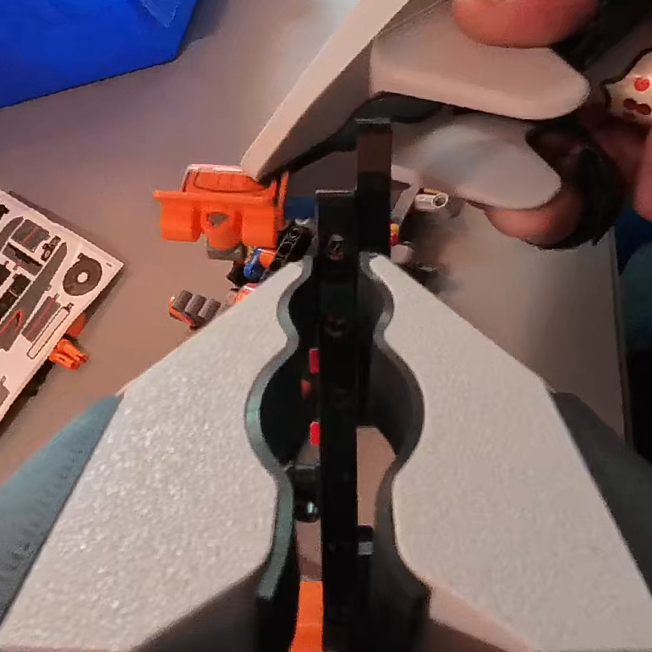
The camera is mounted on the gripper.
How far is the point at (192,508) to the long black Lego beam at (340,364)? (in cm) It comes to 6.1 centimeters.
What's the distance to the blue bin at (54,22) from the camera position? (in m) Close to 0.436 meters.
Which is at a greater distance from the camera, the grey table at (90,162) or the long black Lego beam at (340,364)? Farther: the grey table
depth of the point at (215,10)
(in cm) Its depth is about 46.3 centimeters.
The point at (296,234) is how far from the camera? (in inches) I'd say 11.0 inches.
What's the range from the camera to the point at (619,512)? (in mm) 76 millimeters.
